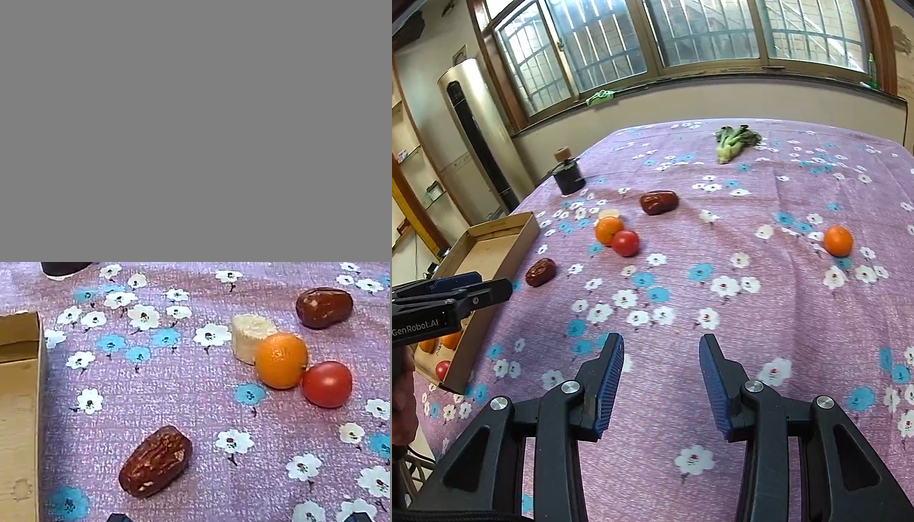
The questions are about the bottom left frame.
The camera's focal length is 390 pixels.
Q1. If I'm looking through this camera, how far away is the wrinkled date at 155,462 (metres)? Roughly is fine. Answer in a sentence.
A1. Along the camera's viewing axis, the wrinkled date at 155,462 is 0.20 m out.

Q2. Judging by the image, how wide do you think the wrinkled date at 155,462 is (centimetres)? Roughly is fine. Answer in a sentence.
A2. In reality, the wrinkled date at 155,462 is 3 cm wide.

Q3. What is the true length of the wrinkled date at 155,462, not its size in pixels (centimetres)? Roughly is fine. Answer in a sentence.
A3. The estimated length of the wrinkled date at 155,462 is 4 cm.

